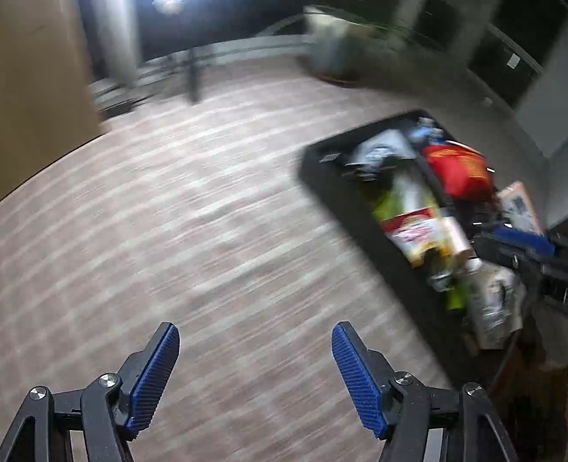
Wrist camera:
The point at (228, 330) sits 20.4 centimetres from the camera.
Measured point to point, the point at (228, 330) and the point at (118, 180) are 20.3 centimetres apart.
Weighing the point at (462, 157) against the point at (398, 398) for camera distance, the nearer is the point at (398, 398).
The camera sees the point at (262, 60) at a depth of 41.7 centimetres.
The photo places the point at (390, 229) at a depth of 24.0 centimetres.
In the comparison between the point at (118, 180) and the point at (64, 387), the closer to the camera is the point at (64, 387).
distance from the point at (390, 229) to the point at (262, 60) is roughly 38.5 centimetres
